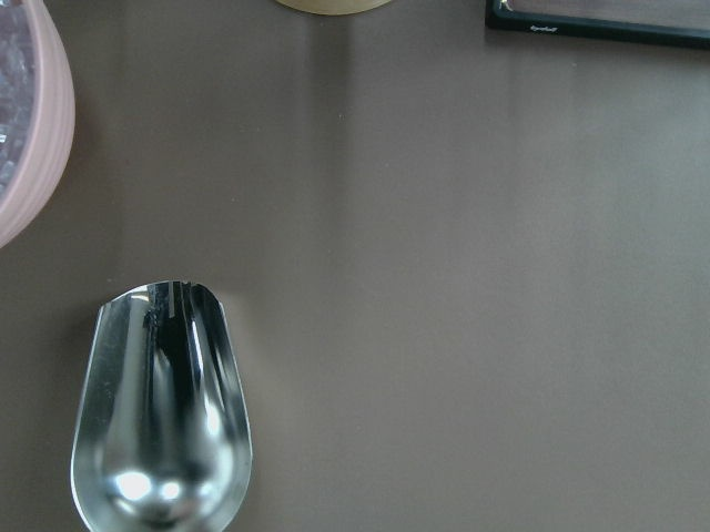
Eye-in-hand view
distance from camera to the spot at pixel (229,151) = 311 mm
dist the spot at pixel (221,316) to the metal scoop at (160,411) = 62 mm
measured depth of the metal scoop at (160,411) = 288 mm
